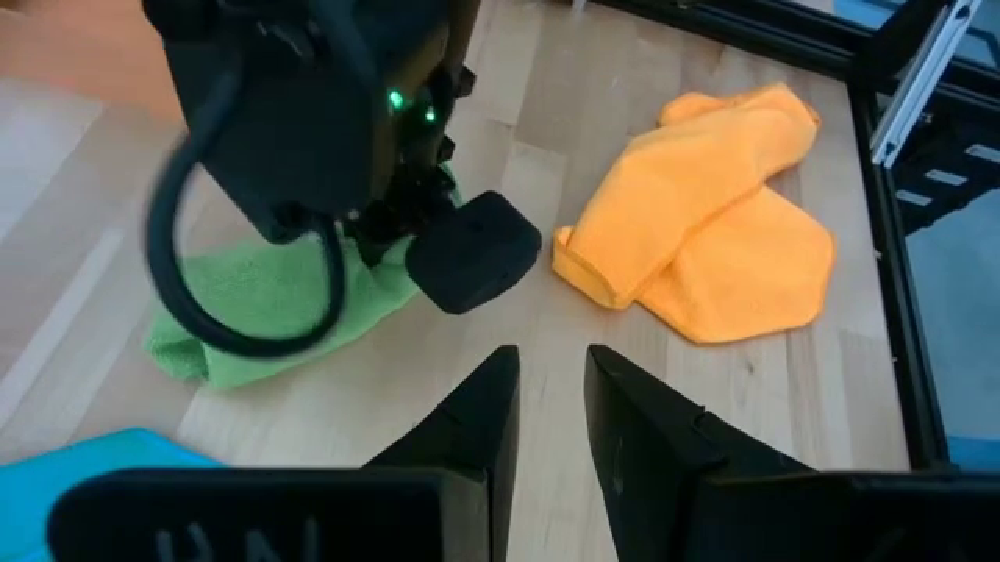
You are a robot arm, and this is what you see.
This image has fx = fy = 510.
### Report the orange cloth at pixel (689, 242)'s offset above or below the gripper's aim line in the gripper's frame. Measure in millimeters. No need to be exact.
down 41

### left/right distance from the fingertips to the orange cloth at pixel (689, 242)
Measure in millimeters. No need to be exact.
right 124

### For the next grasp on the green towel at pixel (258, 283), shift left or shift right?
left

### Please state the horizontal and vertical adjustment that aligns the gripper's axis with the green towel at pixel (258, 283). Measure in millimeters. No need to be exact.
left 166; down 52

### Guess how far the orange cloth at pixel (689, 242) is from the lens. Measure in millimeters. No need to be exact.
368

